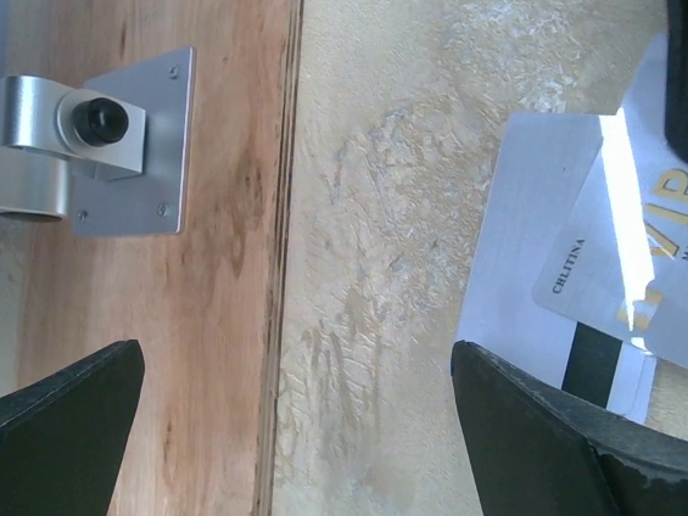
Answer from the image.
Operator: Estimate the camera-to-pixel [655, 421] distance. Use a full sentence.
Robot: The distance from the camera to pixel [655, 421] is 16.4 cm.
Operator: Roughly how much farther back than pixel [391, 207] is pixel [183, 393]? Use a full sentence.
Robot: The difference in camera distance, pixel [183, 393] minus pixel [391, 207], is 3.7 cm.
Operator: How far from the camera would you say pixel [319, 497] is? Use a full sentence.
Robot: Pixel [319, 497] sits 22.6 cm from the camera.
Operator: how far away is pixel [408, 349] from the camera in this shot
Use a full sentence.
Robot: From where the picture was taken, pixel [408, 349] is about 21.0 cm away.
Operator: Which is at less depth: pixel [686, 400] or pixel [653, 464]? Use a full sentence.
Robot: Pixel [686, 400] and pixel [653, 464] differ in depth, and the closer of them is pixel [653, 464].
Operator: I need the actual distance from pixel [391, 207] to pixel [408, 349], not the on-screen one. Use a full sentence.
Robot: A string stretched from pixel [391, 207] to pixel [408, 349] would measure 5.9 cm.
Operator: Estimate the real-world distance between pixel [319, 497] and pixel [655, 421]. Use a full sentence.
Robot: The estimated distance from pixel [655, 421] to pixel [319, 497] is 13.5 cm.
